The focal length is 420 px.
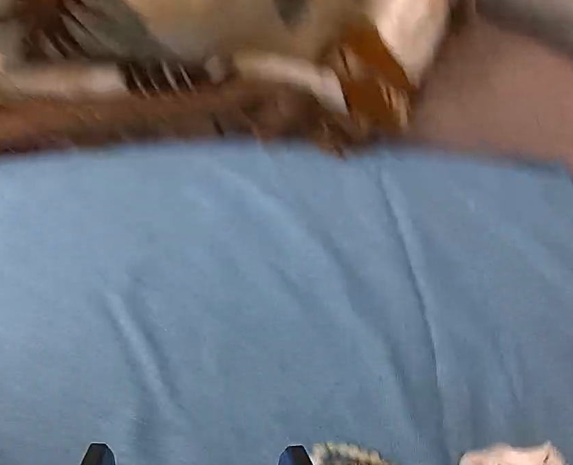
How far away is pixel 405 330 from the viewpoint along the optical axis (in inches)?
9.38

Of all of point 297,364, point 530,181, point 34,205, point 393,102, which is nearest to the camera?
point 297,364

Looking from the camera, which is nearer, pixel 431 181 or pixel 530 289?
pixel 530 289

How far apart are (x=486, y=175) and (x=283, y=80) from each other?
0.209 metres

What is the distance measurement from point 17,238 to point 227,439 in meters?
0.199

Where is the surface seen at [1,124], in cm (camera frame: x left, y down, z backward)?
(23.4, -11.0, -29.9)

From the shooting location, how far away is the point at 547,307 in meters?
0.274

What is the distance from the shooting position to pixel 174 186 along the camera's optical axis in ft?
0.988

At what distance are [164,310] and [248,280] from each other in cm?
5.2

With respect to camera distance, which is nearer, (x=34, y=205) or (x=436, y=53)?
(x=34, y=205)

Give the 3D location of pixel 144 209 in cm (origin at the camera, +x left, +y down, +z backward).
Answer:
(9.6, -1.8, -28.1)

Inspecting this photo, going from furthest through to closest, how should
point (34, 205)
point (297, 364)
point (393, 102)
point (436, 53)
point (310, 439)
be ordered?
point (393, 102)
point (436, 53)
point (34, 205)
point (297, 364)
point (310, 439)

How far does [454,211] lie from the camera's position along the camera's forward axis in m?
0.328

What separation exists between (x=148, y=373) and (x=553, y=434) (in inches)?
9.70

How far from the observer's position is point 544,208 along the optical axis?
0.363 metres

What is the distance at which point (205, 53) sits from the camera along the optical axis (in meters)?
0.300

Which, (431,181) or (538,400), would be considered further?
(431,181)

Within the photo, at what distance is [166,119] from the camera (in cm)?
32.9

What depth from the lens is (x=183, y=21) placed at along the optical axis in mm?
267

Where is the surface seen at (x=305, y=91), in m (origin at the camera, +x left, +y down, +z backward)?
(-0.019, -0.117, -0.336)

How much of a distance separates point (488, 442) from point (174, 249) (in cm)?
22.0

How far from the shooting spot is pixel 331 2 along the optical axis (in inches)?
11.56
